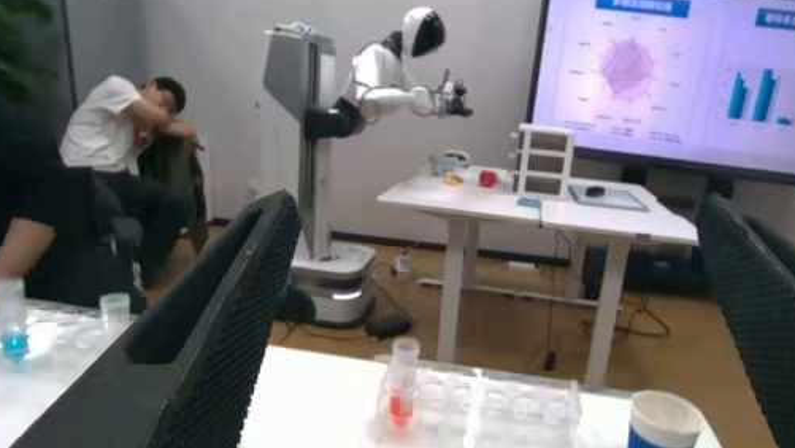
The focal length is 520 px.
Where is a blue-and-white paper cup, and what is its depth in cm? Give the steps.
Position in the image: (665, 418)
Opposite edges: (628, 438), (694, 444)
Apparent size = √((694 − 628)² + (444 − 438)²) = 66 px
Real size ≈ 6.8 cm
Depth = focal length × real size / apparent size = 520 × 6.8 / 66 = 53.6 cm
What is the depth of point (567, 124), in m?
3.082
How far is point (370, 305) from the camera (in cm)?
264.4
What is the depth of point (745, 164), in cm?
301.0
